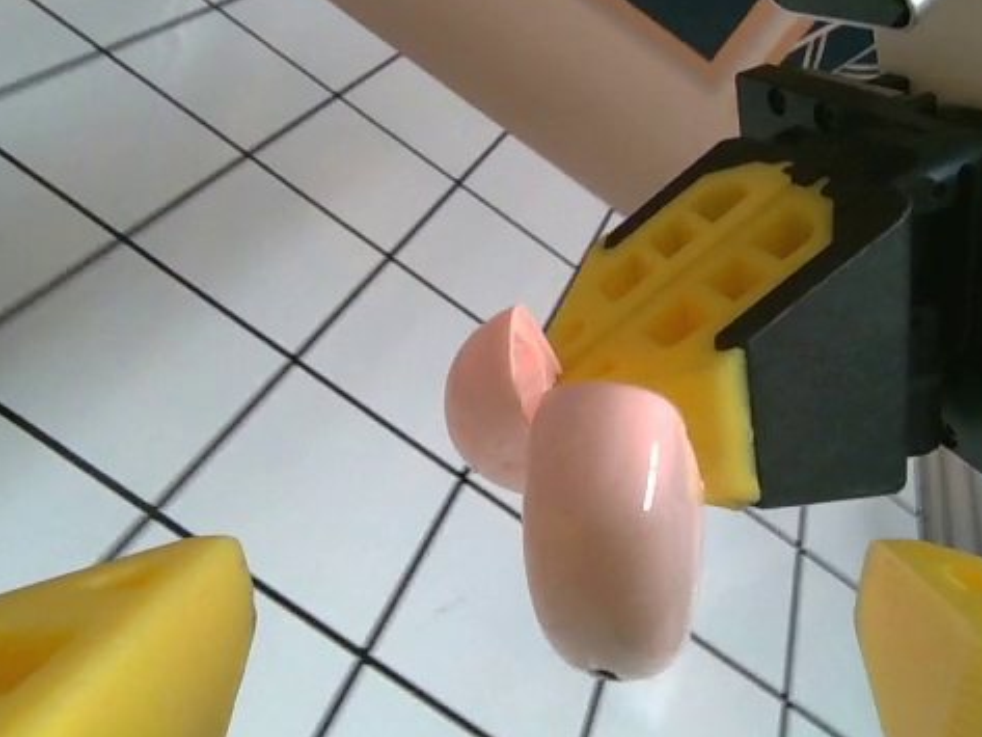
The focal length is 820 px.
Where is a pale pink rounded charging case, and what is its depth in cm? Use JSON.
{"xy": [596, 451], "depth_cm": 10.4}
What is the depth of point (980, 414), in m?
0.16
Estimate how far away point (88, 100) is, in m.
0.44
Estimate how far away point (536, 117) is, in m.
0.69
